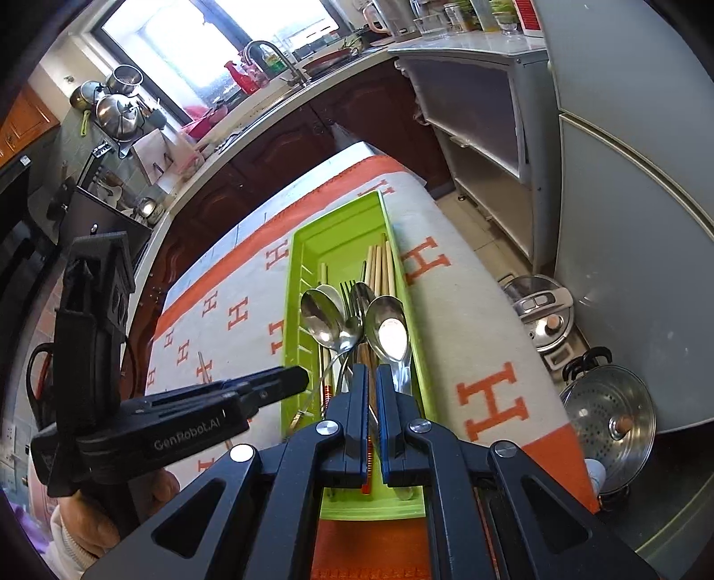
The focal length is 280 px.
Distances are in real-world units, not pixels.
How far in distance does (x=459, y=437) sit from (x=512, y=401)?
0.150 feet

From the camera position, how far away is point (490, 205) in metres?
0.888

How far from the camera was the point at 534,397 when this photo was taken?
162 mm

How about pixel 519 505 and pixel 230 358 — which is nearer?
pixel 519 505

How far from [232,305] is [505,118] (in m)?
0.658

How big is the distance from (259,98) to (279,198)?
1097 mm

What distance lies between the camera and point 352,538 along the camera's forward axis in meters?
0.164

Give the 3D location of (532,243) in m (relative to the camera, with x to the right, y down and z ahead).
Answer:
(0.486, -0.189, 0.696)

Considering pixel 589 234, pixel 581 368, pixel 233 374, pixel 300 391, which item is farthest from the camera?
pixel 581 368

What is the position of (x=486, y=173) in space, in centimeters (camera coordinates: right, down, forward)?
(38.6, -43.8, 76.4)

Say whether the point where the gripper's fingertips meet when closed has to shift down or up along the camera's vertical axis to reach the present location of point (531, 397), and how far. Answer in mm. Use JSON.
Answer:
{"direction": "down", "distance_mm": 28}

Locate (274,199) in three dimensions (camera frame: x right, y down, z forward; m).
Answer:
(-0.203, -0.230, 0.532)

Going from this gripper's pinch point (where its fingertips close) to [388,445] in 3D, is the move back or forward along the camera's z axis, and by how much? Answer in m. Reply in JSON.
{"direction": "back", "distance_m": 0.055}

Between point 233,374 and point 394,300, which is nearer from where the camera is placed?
point 394,300

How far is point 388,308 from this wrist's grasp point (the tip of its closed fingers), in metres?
0.109

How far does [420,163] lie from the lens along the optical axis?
3.464ft

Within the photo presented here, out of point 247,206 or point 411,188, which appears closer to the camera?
point 411,188

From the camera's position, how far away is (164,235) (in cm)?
81.0

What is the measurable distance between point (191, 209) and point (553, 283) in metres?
1.359

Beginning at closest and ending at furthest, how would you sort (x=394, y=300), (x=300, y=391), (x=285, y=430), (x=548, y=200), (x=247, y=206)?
(x=300, y=391)
(x=285, y=430)
(x=394, y=300)
(x=548, y=200)
(x=247, y=206)

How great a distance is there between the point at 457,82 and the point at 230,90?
1.281m

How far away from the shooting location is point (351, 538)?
164mm

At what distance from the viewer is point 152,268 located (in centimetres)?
71.6

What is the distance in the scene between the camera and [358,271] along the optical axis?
299mm

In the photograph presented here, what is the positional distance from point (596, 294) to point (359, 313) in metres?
0.603

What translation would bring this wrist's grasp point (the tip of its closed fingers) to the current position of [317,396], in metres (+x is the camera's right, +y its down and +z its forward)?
(-0.048, 0.045, 0.108)

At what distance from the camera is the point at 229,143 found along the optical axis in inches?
35.55
